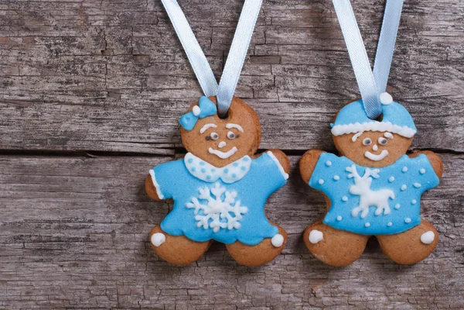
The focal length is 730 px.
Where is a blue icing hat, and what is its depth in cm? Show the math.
Location: (364, 123)
Edge pixels: (335, 119), (413, 121)
Apparent span = sqrt((413 - 335)**2 + (121 - 119)**2) = 78 px
Physical span ~ 4.2 cm
Depth = focal length * physical span / apparent span = 730 * 4.2 / 78 = 39.3 cm
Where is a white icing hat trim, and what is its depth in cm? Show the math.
Location: (373, 128)
Edge pixels: (332, 128), (415, 131)
Apparent span = sqrt((415 - 332)**2 + (131 - 128)**2) = 83 px
Physical span ~ 4.5 cm
Depth = focal length * physical span / apparent span = 730 * 4.5 / 83 = 39.6 cm
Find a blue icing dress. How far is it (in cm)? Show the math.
Location: (220, 198)
Edge pixels: (163, 198), (285, 182)
Apparent span = sqrt((285 - 163)**2 + (198 - 182)**2) = 123 px
Physical span ~ 6.6 cm
Depth = focal length * physical span / apparent span = 730 * 6.6 / 123 = 39.2 cm
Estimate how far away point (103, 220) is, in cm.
42.1
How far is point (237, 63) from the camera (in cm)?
40.5
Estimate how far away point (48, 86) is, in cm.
41.8
